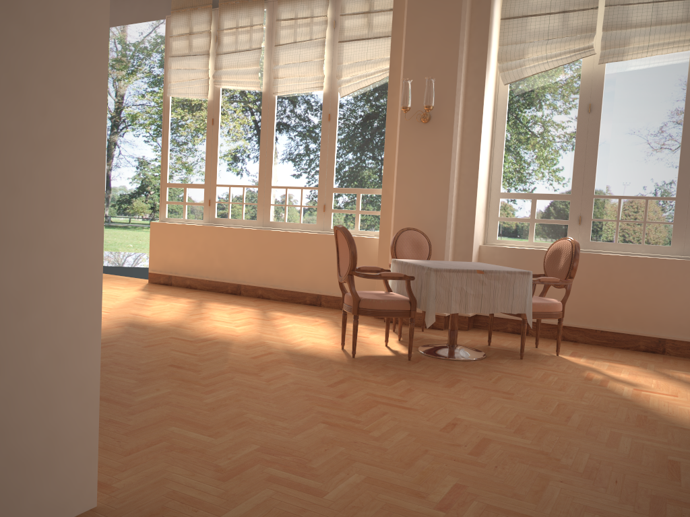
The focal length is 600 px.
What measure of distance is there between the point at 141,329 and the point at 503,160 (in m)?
3.60

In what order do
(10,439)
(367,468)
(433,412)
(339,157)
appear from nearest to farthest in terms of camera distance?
1. (10,439)
2. (367,468)
3. (433,412)
4. (339,157)

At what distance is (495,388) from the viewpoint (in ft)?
11.9

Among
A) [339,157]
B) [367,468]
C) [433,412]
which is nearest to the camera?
[367,468]

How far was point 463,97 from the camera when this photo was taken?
5449 millimetres

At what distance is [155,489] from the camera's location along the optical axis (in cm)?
207

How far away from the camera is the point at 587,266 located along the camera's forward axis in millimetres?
5226

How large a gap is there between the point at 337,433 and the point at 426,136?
3518mm

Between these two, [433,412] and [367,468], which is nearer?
[367,468]

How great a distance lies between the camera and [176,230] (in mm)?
7535

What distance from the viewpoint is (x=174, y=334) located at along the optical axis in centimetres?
465

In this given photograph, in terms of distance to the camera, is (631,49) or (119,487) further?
(631,49)

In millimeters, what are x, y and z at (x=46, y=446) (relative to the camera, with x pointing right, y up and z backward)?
(-873, -530, -1749)

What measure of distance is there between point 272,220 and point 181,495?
5161 millimetres

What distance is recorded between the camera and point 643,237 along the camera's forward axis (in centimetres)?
514

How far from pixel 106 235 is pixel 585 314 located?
10.9 metres

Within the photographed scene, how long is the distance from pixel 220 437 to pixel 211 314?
321 centimetres

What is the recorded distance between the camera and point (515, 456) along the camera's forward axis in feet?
8.40

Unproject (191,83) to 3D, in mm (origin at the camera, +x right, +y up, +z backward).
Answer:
(-1923, 2284, -7464)

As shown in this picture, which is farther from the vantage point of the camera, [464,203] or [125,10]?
[125,10]

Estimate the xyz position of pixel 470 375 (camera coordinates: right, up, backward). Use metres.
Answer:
(0.82, -0.72, -3.91)

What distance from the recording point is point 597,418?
3.15m

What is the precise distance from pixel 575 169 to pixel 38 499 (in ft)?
16.2
